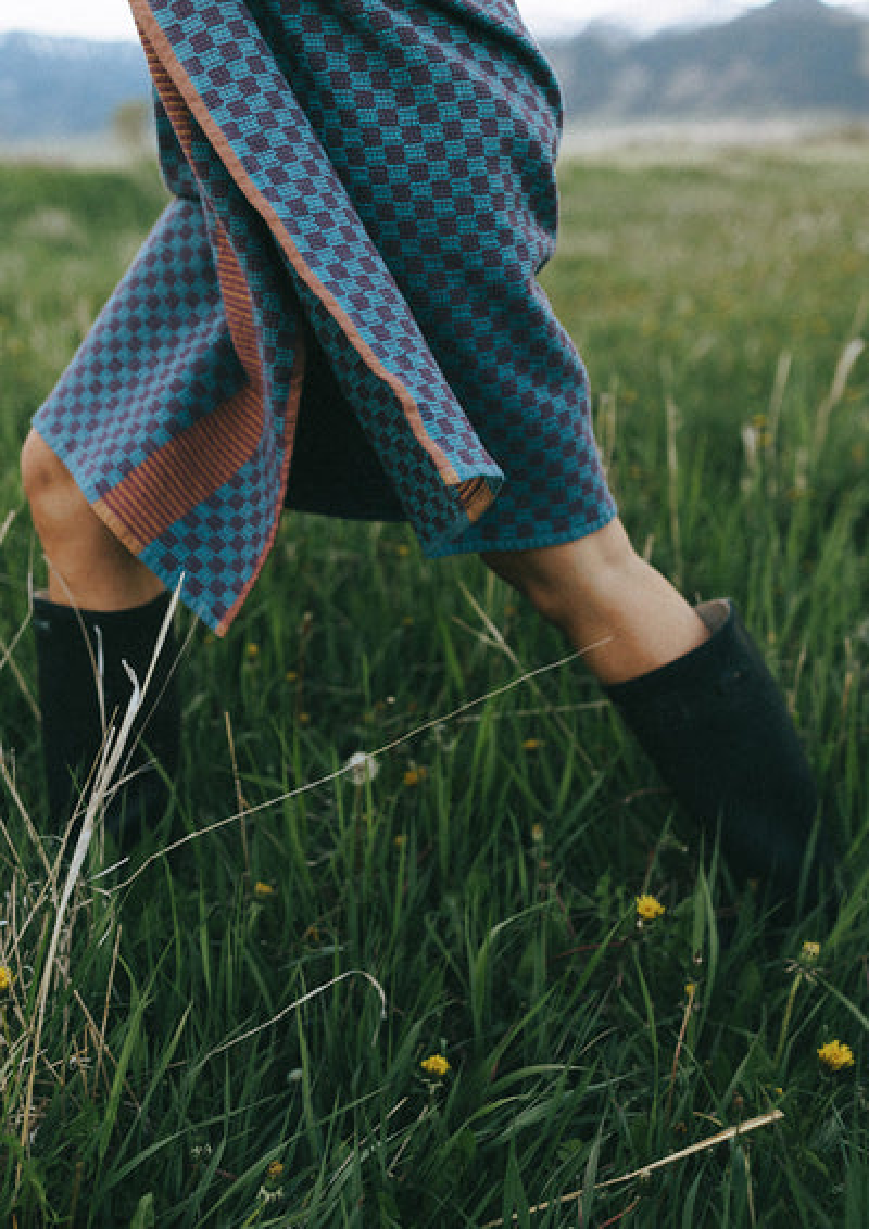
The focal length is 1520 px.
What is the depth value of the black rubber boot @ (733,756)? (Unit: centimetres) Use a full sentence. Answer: The camera sees the black rubber boot @ (733,756) at a depth of 119.9 centimetres.
